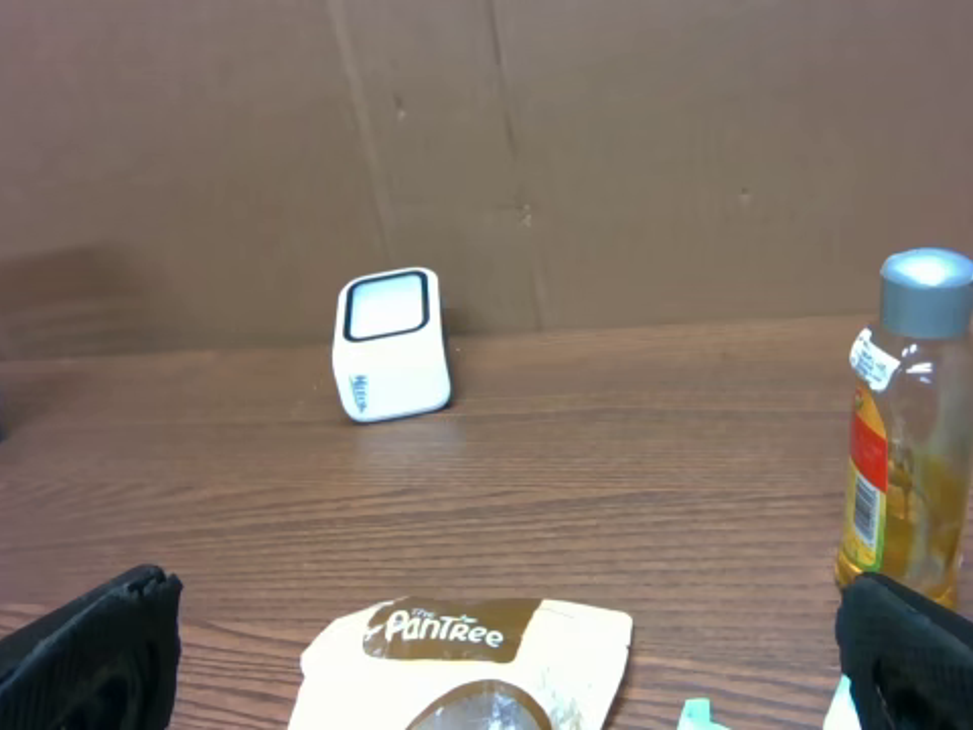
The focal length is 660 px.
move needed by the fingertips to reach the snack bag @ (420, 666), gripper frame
The arm brings its fingertips to the snack bag @ (420, 666) by translating the gripper 4.4 centimeters to the left, 15.5 centimeters down and 12.2 centimeters forward.
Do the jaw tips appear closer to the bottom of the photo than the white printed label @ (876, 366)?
Yes.
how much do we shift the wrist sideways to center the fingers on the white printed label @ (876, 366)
The lateral move that lines the hand up with the white printed label @ (876, 366) is 13.3 centimeters to the right.
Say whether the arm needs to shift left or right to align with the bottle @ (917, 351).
Relative to the gripper, the bottle @ (917, 351) is on the right.
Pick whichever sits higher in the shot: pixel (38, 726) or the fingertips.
In the shot, the fingertips appear higher than pixel (38, 726).
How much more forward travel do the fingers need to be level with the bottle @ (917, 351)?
The gripper's remaining advance to be level with the bottle @ (917, 351) is 15.0 centimeters.
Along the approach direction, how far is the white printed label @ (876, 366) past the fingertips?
In the pointing direction, the distance still to close between the jaws and the white printed label @ (876, 366) is 15.6 centimeters.
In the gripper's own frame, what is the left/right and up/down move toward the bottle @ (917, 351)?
The in-plane displacement from the gripper axis to the bottle @ (917, 351) amounts to 14.3 centimeters to the right and 2.5 centimeters down.
